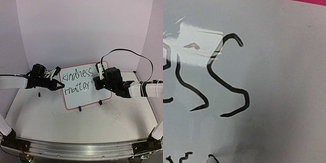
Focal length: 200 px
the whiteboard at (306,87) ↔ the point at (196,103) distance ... 7.8 cm
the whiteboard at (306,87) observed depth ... 13.8 cm
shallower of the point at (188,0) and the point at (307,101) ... the point at (188,0)
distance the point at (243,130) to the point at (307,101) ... 5.1 cm
